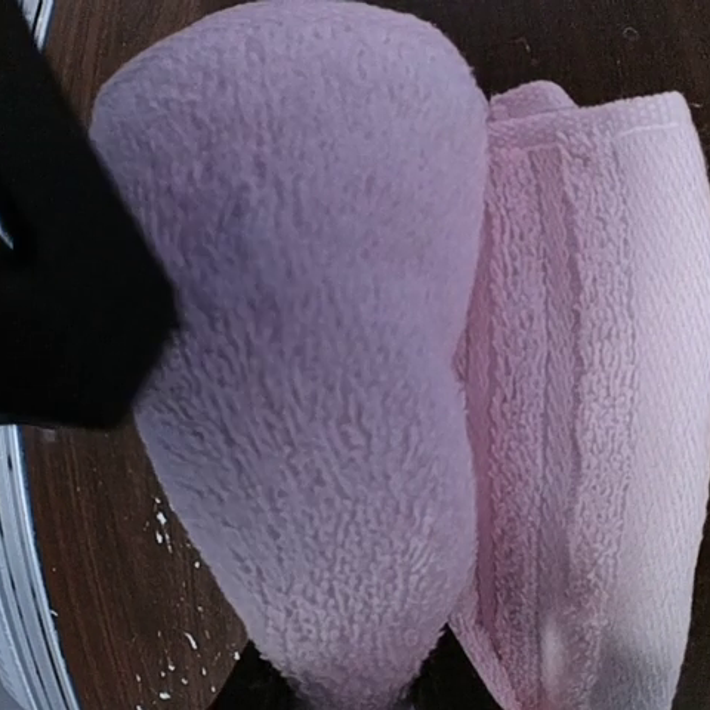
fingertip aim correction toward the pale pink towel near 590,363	3.6 centimetres to the right / 5.7 centimetres up
